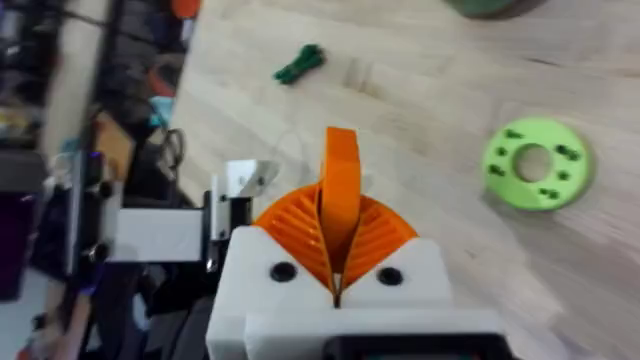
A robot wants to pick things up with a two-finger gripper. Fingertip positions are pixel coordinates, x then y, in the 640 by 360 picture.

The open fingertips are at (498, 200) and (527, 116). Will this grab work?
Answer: Yes

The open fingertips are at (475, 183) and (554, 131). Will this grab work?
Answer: No

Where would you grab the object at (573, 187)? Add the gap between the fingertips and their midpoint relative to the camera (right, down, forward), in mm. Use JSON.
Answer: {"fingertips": [[538, 163], [574, 118]], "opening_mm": 51, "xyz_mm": [223, -32, 351]}

